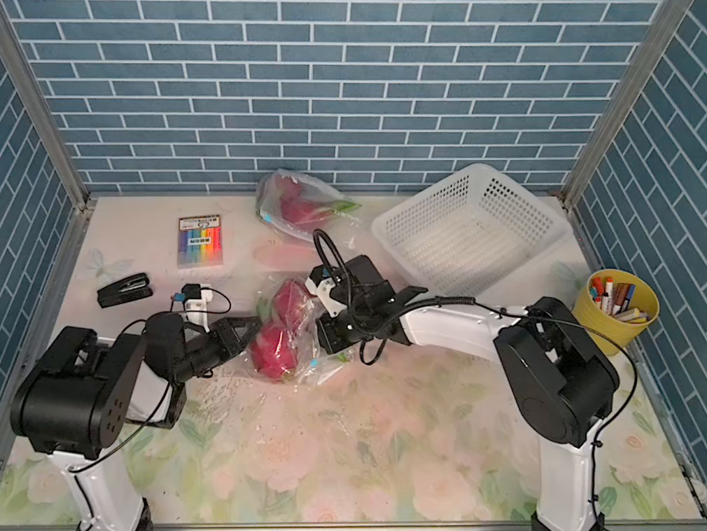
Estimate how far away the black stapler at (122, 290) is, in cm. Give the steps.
Edges: (97, 299), (148, 282)
Real size ~ 10.1 cm
Size in the image = sqrt((148 - 97)**2 + (299 - 282)**2) = 54 px
Focal length ~ 520 px
Distance = focal length * real size / size in the image = 520 * 10.1 / 54 = 97.3 cm
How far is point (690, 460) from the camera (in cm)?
89.9
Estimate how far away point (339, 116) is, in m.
1.107
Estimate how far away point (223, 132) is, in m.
1.131
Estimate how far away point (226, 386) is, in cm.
92.7
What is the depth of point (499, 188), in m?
1.142
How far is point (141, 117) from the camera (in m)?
1.103
